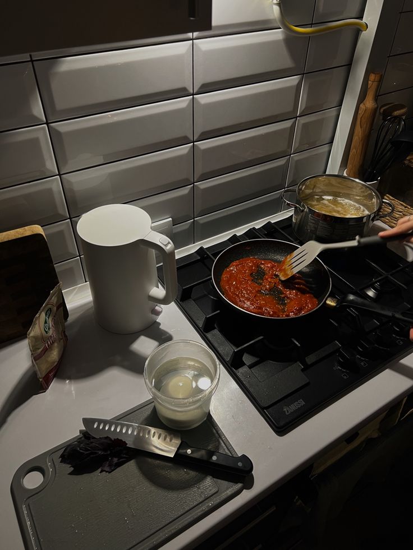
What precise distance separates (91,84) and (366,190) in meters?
0.72

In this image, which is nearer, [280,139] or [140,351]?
[140,351]

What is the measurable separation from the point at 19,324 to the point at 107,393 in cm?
24

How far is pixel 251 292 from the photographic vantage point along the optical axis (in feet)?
2.98

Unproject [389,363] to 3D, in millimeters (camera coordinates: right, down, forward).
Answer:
(367, 178, 834)

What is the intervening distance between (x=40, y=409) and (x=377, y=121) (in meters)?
1.12

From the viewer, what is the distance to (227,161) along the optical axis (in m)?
1.03

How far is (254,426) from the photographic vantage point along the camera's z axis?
729 mm

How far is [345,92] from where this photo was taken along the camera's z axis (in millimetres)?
1110

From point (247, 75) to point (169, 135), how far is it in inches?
8.7

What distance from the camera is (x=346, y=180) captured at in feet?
3.63

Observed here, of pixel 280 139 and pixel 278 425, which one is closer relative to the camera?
pixel 278 425

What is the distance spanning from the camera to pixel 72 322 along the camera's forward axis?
90 centimetres

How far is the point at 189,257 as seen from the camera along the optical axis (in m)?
1.05

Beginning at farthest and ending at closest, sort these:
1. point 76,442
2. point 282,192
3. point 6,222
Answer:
point 282,192 → point 6,222 → point 76,442

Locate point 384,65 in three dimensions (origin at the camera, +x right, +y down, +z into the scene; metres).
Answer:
(0.46, -0.54, 1.07)

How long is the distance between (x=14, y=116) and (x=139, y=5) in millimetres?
364

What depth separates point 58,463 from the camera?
2.19 ft

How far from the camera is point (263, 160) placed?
1.10m

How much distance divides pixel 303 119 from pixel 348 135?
0.49 ft

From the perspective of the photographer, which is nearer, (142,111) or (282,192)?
(142,111)

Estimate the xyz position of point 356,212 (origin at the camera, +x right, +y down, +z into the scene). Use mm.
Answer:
(394, -164, 1091)

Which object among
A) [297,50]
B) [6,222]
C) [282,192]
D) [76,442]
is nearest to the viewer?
[76,442]
